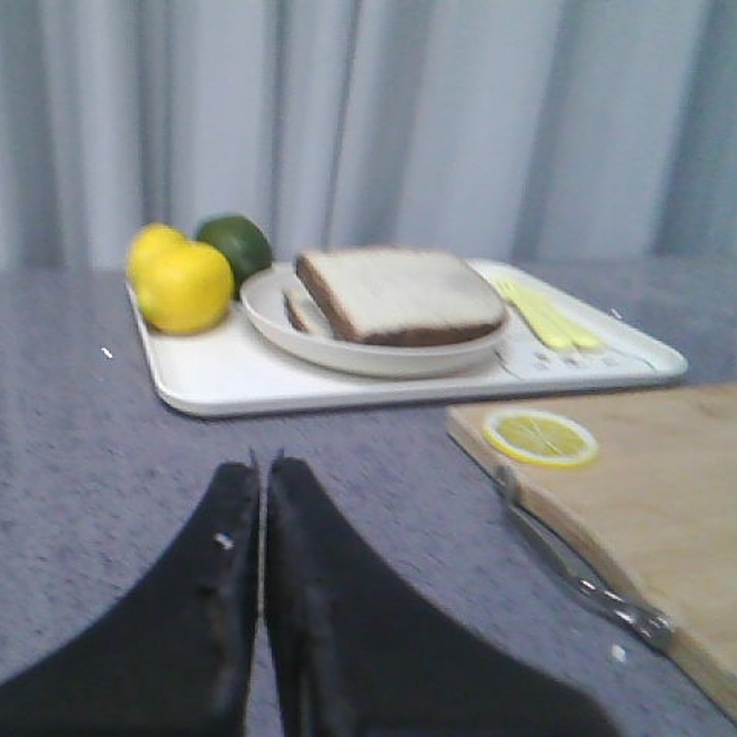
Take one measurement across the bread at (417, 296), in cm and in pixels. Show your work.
Physical span ≈ 13.8 cm
Edges: (310, 296), (498, 296)
Apparent span = 498 - 310 = 188 px
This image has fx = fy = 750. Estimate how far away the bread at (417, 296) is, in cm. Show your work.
Distance from the camera = focal length · physical span / apparent span = 750 · 13.8 / 188 = 55.1 cm
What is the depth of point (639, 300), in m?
0.709
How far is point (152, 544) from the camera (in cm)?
33.7
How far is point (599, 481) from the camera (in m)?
0.369
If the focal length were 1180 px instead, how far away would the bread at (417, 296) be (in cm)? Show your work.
Distance from the camera = focal length · physical span / apparent span = 1180 · 13.8 / 188 = 86.6 cm
